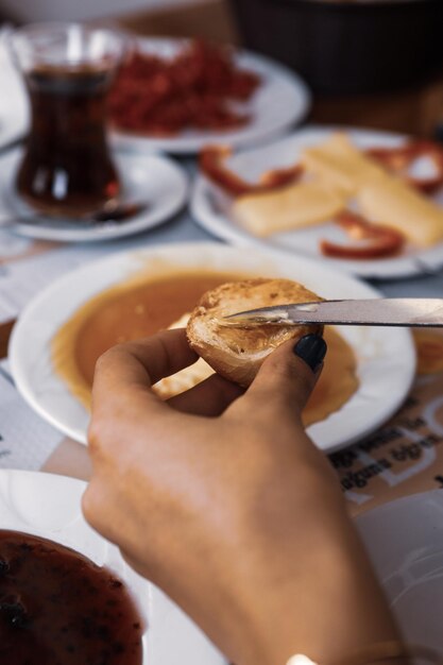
Q1. What does the chopped red food located at [181, 91] measure lengthwise?
A1. 10.3 cm

Q2. How big is the tulip-shaped tea glass located at [67, 117] along its longest side?
A2. 10.6 cm

Q3. Which one is closer up, the chopped red food located at [181, 91] or the bread roll located at [244, 341]?
A3. the bread roll

